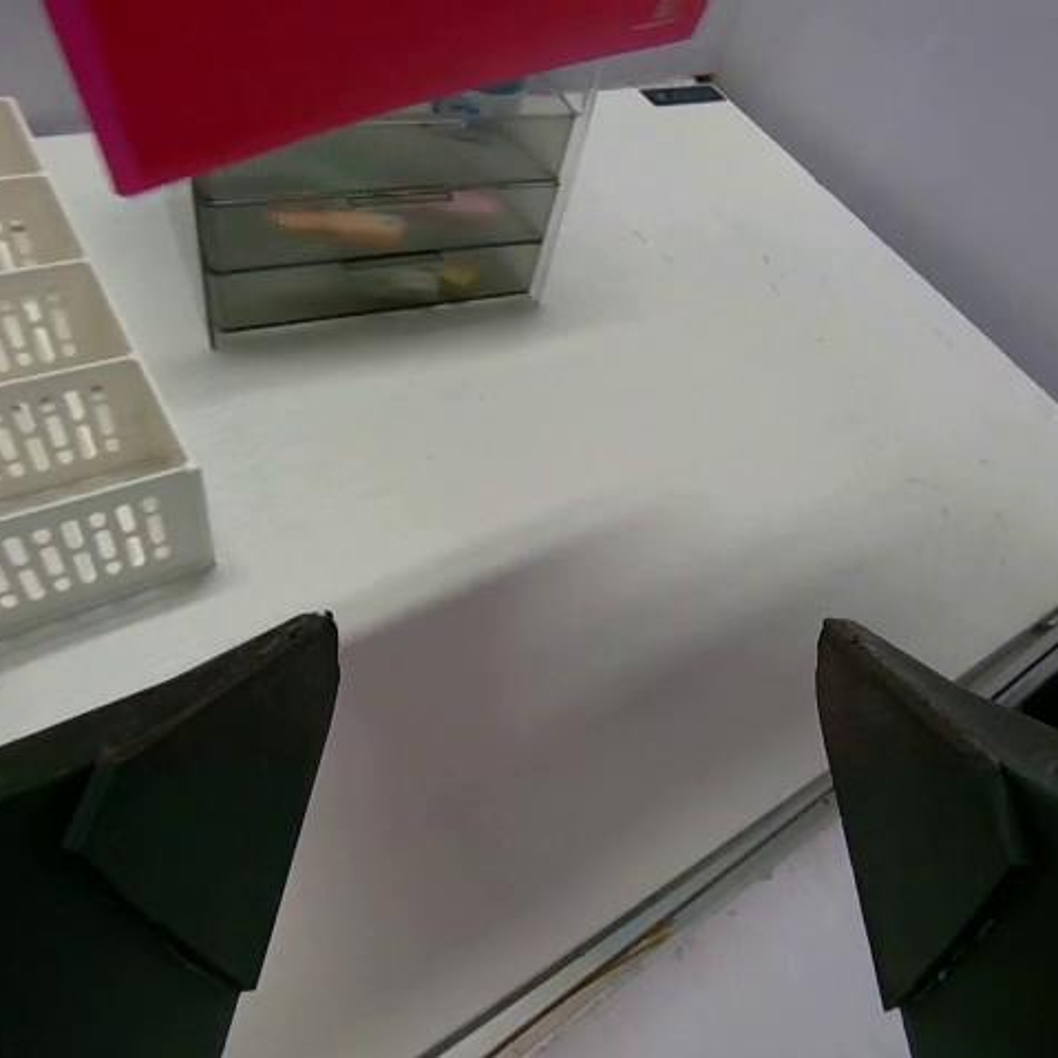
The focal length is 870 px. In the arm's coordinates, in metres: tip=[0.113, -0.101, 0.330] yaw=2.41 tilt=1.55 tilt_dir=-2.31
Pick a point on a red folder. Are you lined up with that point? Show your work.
Red folder: at (195, 87)
Going straight down, the gripper lands at: (390, 994)
Offset right in the picture ≈ -0.114 m
Offset up in the picture ≈ 0.179 m
Picture right, in the arm's axes = (cos(yaw), sin(yaw)) = (cos(2.41), sin(2.41)) = (-0.744, 0.668)
Picture up, in the arm's axes = (-sin(yaw), cos(yaw)) = (-0.668, -0.744)
Move = offset right × picture right + offset up × picture up = -0.114 × (-0.744, 0.668) + 0.179 × (-0.668, -0.744) = (-0.035, -0.209) m
New position = tip + move = (0.113, -0.101) + (-0.035, -0.209) = (0.078, -0.310) m
Distance to move = √((-0.035)² + (-0.209)²) = 0.212 m
Lined up (within 0.02 m)? 0.212 ≥ 0.02, so no
